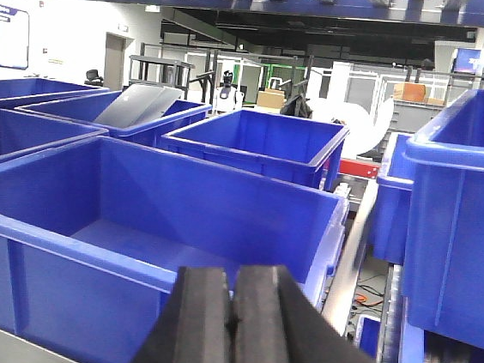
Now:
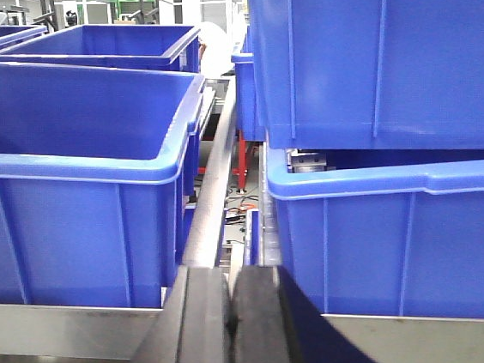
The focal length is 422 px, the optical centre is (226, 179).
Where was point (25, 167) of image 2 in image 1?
hidden
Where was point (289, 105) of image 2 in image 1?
[438, 288]
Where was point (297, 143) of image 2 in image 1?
[438, 329]
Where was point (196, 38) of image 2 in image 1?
[344, 138]
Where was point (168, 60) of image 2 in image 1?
[314, 168]
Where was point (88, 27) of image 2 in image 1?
[246, 112]
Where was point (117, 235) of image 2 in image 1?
out of view
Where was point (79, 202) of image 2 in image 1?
hidden
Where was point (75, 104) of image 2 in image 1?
[225, 200]
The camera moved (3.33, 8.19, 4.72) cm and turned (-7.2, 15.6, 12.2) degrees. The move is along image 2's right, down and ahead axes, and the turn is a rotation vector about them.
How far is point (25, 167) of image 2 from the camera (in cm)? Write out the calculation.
Match in image 1: hidden, so can't triangulate
Depth ~ 33.3 cm
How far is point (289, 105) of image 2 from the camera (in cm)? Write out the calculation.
Match in image 1: (438, 288)
Lens distortion: small
Without the rotation = (438, 288) rotated by (7.2, -15.6, -12.2) degrees = (317, 195)
Shift in y = 195 - 105 = 90 px
Pixels from centre = 195 - 179 = 16 px
Depth = (focal length * move down - pixels from centre * move ahead) / shift = (422 * 8.19 - 16 * 4.72) / 90 = (3456.18 - 75.52) / 90 = 3380.66 / 90 = 37.6 cm
